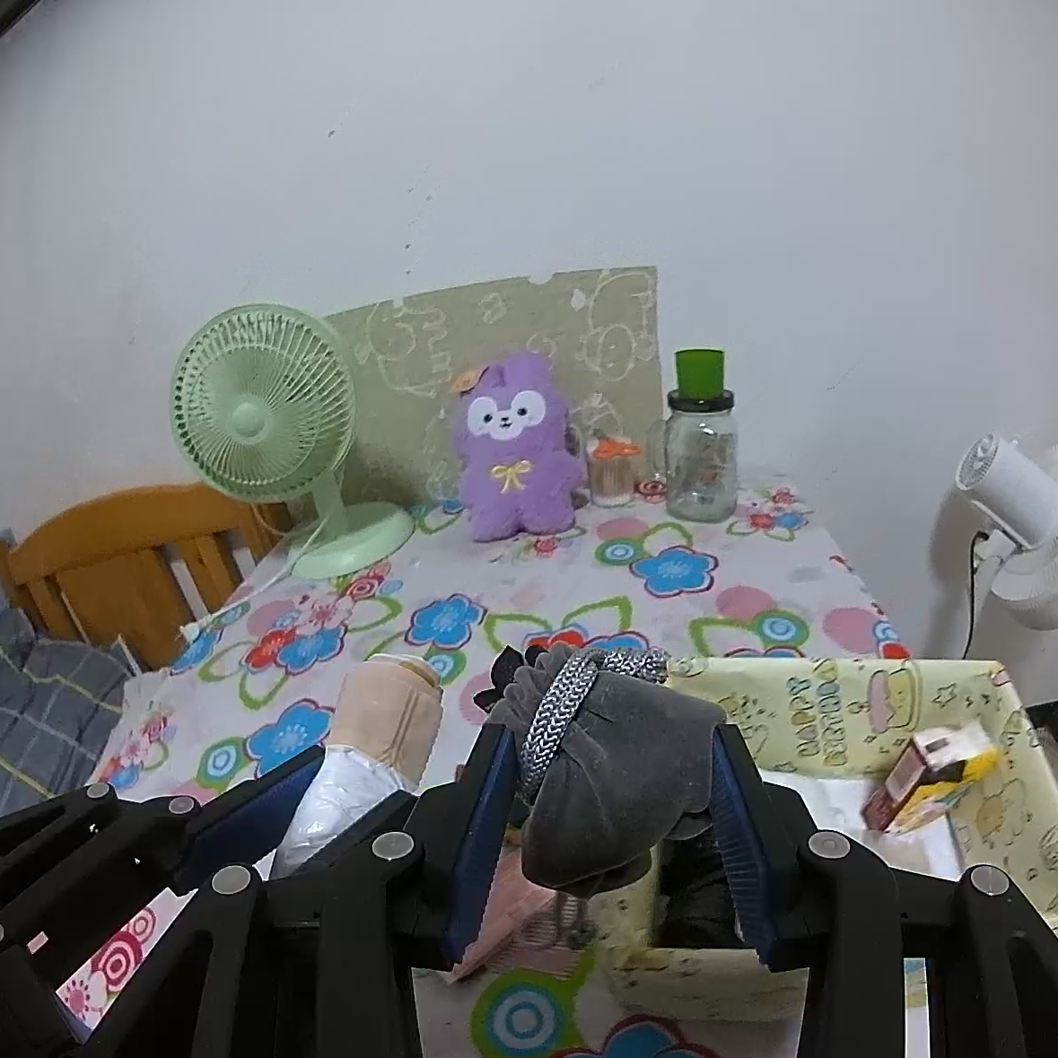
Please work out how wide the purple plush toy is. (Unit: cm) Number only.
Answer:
12.0
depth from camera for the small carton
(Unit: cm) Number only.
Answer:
21.8
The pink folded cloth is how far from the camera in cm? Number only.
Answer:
24.7
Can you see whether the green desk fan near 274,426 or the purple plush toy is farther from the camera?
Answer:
purple plush toy
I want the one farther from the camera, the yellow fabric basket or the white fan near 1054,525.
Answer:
white fan
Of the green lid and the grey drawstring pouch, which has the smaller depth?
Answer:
grey drawstring pouch
